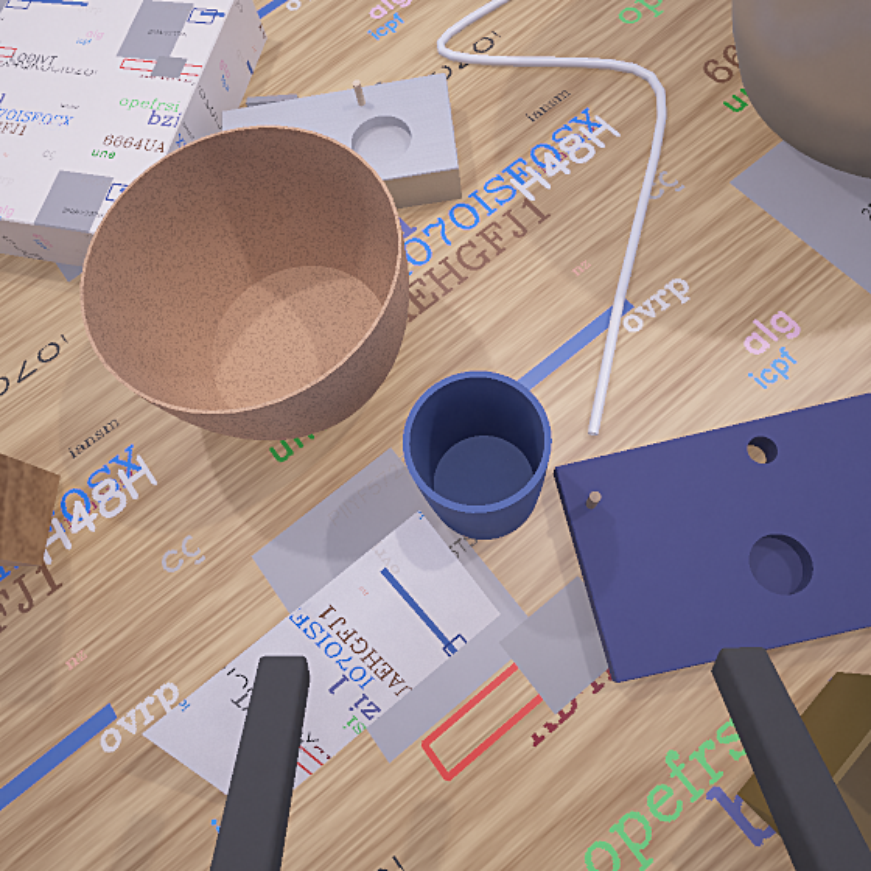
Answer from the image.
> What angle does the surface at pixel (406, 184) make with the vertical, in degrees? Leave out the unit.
2
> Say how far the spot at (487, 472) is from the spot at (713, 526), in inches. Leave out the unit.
3.8
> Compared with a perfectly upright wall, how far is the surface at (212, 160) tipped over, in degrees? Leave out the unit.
2
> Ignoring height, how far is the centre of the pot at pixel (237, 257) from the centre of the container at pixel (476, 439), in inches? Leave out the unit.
4.6
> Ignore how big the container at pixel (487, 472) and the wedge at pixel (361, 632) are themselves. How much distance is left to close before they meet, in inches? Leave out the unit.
0.2
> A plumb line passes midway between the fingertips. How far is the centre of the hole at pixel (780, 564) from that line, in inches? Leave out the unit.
4.4
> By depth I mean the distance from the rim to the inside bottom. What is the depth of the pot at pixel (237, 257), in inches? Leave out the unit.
3.0
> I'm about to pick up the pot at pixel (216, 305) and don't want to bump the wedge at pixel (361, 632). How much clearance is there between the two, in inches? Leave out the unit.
2.1
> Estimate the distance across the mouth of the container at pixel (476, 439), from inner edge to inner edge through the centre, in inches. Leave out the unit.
1.9
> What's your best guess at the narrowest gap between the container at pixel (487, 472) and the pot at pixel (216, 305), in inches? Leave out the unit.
1.0
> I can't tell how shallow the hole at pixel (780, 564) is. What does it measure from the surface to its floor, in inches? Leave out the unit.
0.4
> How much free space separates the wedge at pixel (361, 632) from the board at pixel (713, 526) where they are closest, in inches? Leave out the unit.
1.5
